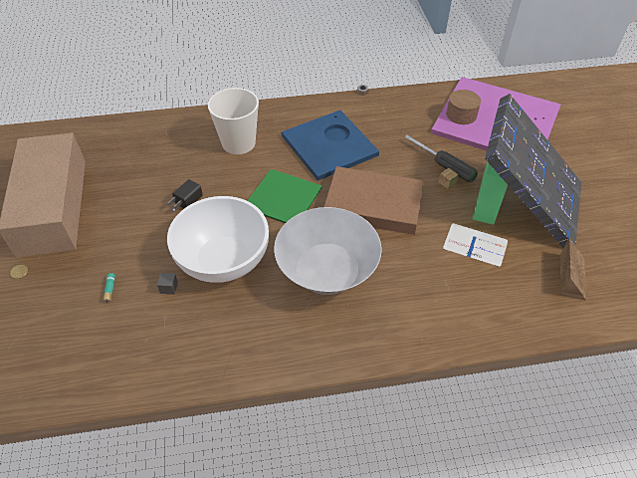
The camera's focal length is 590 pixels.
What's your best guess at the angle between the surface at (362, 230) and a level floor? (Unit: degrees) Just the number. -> 61
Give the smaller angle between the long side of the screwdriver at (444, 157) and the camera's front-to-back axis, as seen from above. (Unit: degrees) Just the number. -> 46
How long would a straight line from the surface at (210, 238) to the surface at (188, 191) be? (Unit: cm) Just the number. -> 8.7
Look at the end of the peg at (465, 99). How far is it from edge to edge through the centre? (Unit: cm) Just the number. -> 5.5
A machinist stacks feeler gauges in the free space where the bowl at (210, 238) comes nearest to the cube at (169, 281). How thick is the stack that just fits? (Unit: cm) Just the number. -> 1.2
